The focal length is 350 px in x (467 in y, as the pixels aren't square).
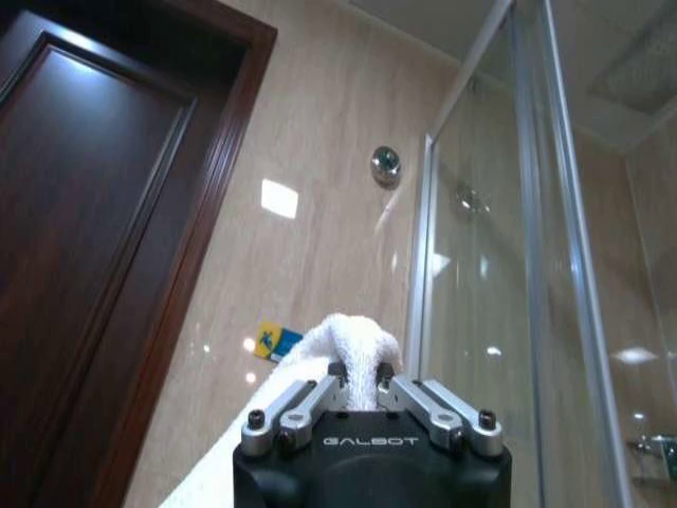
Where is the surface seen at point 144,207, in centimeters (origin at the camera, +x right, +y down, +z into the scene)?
(-52.8, -10.4, 90.6)

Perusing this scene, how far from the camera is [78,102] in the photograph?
95.6cm

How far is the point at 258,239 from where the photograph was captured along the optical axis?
854 mm

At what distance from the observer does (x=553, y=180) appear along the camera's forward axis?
21.19 inches

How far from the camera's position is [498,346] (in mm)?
604

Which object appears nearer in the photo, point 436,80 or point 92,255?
point 92,255

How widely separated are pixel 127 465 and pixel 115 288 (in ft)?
1.14

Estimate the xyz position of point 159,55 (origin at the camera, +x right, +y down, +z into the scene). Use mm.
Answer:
(-582, -488, 1078)

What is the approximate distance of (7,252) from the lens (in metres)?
0.79

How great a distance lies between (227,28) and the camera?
1.03 meters

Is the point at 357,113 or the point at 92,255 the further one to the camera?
the point at 357,113

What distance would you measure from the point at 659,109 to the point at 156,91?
1.69m

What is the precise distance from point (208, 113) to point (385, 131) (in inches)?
21.89

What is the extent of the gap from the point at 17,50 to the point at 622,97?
1924 mm

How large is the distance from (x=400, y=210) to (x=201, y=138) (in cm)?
61.8

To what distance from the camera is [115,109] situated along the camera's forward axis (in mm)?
980

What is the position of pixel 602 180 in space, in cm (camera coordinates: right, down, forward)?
(100.8, -23.0, 130.8)

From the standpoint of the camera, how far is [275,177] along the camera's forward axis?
92.4 centimetres

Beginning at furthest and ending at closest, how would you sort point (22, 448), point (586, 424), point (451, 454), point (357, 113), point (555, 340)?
point (357, 113), point (22, 448), point (555, 340), point (586, 424), point (451, 454)

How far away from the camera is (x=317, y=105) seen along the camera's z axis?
3.423 feet

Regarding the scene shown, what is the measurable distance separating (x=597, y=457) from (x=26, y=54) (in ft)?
4.73

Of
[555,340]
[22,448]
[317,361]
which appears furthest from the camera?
[22,448]

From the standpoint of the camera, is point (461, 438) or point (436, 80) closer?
point (461, 438)
